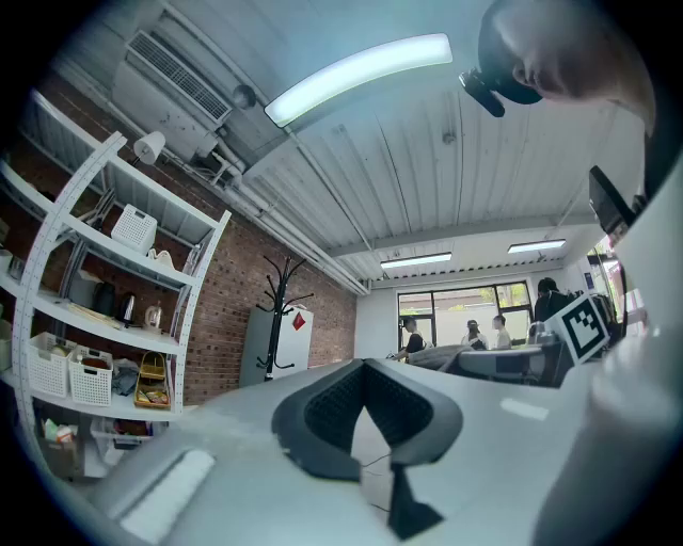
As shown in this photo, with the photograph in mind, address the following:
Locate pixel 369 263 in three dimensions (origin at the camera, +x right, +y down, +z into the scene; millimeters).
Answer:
(565, -244, 3483)

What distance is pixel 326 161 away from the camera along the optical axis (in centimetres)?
146.9

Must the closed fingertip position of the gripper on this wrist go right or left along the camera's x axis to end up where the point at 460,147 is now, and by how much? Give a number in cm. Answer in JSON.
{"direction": "right", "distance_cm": 110.0}

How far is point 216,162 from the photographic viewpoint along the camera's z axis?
3.694ft

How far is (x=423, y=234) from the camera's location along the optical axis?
2251 millimetres

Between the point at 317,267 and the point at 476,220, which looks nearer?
the point at 476,220

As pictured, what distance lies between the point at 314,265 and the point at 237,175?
1948mm

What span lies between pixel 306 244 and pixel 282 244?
37.3 cm

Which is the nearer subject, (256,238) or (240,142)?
(240,142)

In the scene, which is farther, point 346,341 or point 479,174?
point 346,341

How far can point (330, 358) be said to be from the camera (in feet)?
9.776

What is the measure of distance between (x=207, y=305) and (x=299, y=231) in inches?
53.98

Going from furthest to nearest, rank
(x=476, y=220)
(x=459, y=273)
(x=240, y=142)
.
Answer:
(x=459, y=273), (x=476, y=220), (x=240, y=142)

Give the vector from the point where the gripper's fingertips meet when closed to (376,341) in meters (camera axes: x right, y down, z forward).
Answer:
(0.798, 1.623, 3.712)

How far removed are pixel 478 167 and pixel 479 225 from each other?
0.933 meters

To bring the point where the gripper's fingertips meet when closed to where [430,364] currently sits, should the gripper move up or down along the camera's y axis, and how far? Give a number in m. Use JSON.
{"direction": "down", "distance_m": 0.079}

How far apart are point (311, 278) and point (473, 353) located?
2771 mm

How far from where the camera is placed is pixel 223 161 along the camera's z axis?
108.5 centimetres

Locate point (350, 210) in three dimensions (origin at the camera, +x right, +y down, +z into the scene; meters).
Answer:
(0.090, -0.884, 2.110)

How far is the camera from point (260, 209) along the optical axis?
1.693 m

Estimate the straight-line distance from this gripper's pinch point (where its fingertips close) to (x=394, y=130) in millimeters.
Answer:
1722

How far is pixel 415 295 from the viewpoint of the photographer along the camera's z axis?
3.974m

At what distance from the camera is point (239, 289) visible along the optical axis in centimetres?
164.7

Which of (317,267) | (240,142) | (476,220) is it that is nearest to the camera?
(240,142)

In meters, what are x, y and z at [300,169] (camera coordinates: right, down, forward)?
(-0.481, -1.177, 1.561)

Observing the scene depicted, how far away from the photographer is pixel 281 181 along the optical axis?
1.720 meters

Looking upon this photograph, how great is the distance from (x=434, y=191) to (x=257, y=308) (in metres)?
2.436
